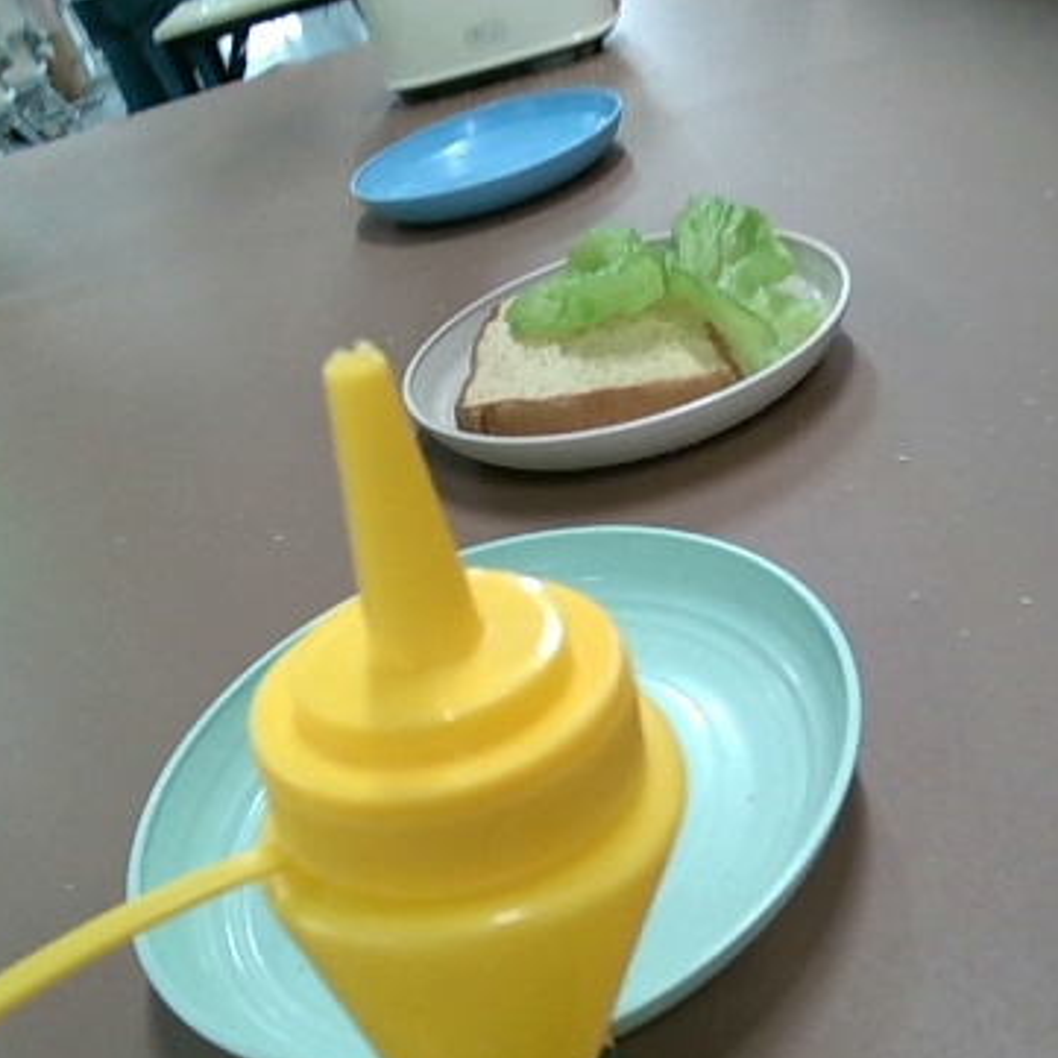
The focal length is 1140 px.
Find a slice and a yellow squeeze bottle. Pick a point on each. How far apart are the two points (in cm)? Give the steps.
Slice: pixel (649, 361), depth ~ 46.1 cm
Yellow squeeze bottle: pixel (473, 769), depth ~ 9.4 cm
Offset in the image plane ~ 14.6 cm
Depth offset = 46.1 - 9.4 = 36.7 cm
Distance = sqrt(offset in the image plane**2 + depth offset**2) = sqrt(14.6**2 + 36.7**2) = 39.5 cm
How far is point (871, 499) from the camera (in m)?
0.392
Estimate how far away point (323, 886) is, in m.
0.100
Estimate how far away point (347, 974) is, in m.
0.102
